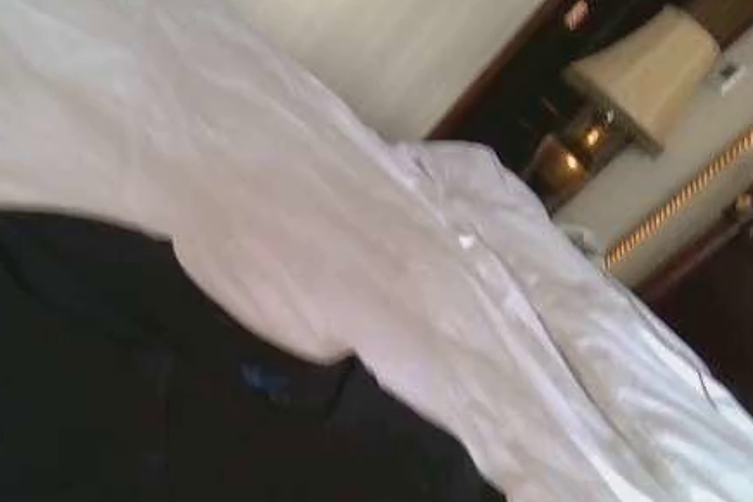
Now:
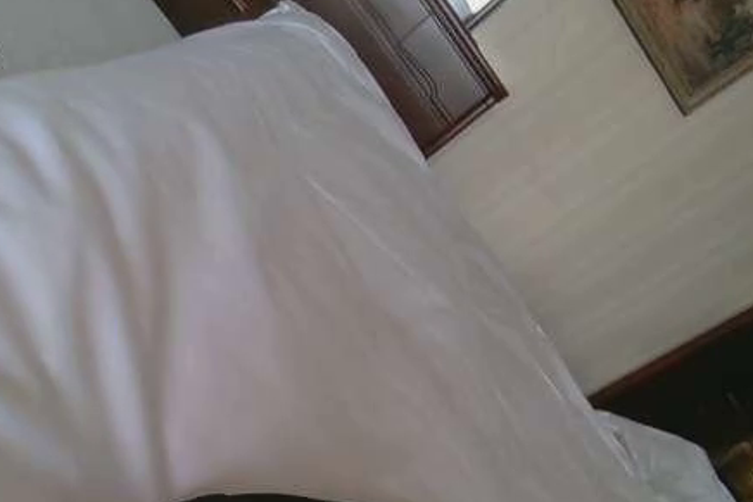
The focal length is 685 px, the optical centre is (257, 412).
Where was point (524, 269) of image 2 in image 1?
[324, 32]
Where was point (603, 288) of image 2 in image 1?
[404, 29]
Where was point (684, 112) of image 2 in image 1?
out of view
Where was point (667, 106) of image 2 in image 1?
out of view
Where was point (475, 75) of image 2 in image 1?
out of view
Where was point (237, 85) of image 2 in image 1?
out of view
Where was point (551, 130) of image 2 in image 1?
out of view
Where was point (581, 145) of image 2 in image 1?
out of view
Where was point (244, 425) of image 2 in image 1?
out of view
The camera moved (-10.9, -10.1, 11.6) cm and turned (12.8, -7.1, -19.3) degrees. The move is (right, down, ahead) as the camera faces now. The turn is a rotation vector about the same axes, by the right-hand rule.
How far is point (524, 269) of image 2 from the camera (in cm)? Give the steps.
Match in image 1: (324, 32)
Lens distortion: small
With the camera's turn undone = (324, 32) rotated by (-12.8, 7.1, 19.3) degrees = (492, 256)
Disparity in x = 492 - 524 = -32 px
Pixels from centre = 492 - 257 = 235 px
Depth = (focal length × move right - pixels from centre × move ahead) / disparity = (685 × (-10.9) - 235 × 11.6) / (-32) = (-7466.5 - 2726) / (-32) = -10192.5 / (-32) = 318.5 cm
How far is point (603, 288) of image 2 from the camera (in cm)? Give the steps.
Match in image 1: (404, 29)
Lens distortion: small
With the camera's turn undone = (404, 29) rotated by (-12.8, 7.1, 19.3) degrees = (568, 274)
Disparity in x = 568 - 603 = -35 px
Pixels from centre = 568 - 257 = 311 px
Depth = (focal length × move right - pixels from centre × move ahead) / disparity = (685 × (-10.9) - 311 × 11.6) / (-35) = (-7466.5 - 3607.6) / (-35) = -11074.1 / (-35) = 316.4 cm
